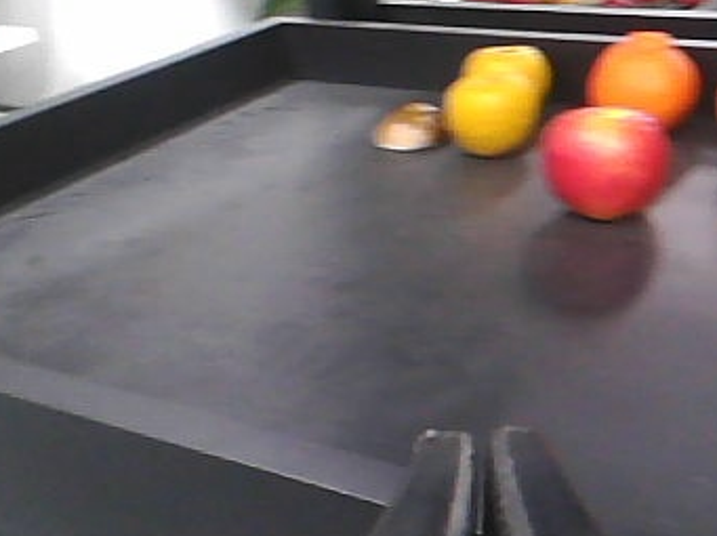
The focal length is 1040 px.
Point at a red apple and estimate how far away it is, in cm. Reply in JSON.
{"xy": [606, 154], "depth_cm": 77.4}
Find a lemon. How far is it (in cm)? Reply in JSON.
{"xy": [493, 108], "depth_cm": 93.3}
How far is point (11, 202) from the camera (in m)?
0.925
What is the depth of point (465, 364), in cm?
63.8
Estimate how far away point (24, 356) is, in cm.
68.0
